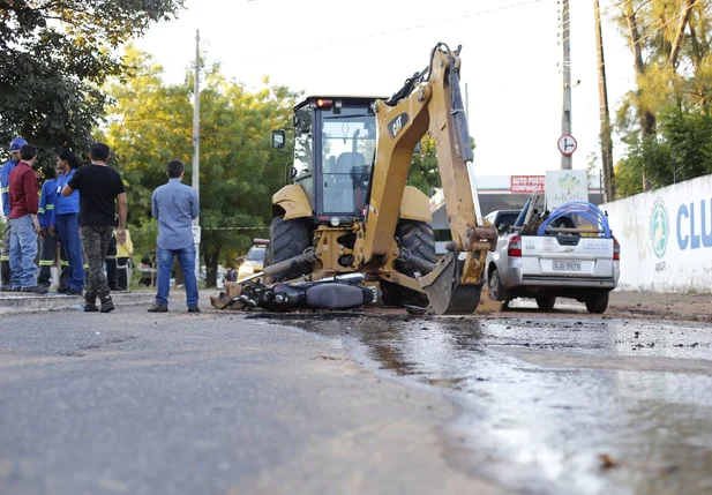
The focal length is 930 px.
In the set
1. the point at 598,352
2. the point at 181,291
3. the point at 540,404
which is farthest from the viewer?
the point at 181,291

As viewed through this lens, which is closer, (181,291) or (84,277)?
(84,277)

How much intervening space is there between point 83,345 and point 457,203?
4.41m

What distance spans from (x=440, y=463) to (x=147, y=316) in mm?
7383

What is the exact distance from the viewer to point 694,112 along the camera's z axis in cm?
2228

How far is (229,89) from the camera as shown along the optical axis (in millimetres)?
43094

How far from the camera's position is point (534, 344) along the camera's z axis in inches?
252

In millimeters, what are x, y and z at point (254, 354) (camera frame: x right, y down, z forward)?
(-574, 607, 5285)

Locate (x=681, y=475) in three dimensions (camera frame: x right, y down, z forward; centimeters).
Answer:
(86, 60, 246)

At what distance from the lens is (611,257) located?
541 inches

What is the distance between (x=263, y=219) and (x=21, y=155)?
1210 inches

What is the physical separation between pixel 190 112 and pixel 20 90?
77.8ft

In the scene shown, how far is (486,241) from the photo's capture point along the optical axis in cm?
888

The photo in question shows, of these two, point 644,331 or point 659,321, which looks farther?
point 659,321

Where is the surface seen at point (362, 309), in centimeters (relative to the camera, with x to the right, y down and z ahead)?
(9, 78, 1175)

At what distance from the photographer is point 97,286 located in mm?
10383

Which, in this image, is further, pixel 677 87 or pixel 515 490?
pixel 677 87

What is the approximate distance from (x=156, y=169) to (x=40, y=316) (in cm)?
3036

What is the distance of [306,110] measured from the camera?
520 inches

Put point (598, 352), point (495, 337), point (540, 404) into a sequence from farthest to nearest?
point (495, 337), point (598, 352), point (540, 404)

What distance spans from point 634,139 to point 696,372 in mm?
20637

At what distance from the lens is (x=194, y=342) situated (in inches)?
244

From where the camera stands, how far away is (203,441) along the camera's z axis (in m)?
2.82
